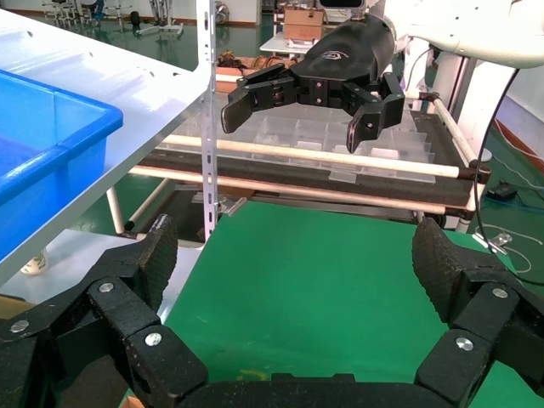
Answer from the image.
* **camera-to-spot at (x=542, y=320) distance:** 0.10 m
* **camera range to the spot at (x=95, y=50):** 0.63 m
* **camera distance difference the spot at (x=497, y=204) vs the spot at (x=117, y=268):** 2.10 m
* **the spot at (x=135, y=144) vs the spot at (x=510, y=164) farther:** the spot at (x=510, y=164)
